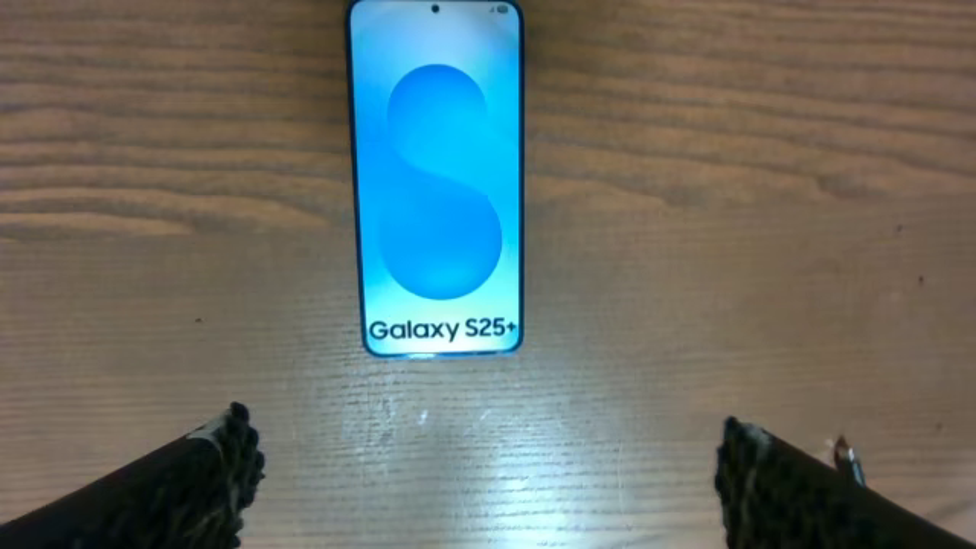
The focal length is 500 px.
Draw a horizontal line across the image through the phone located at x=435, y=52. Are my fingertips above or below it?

below

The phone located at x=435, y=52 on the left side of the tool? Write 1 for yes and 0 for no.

1

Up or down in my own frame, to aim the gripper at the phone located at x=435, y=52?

up

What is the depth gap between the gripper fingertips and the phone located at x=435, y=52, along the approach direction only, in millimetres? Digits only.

157

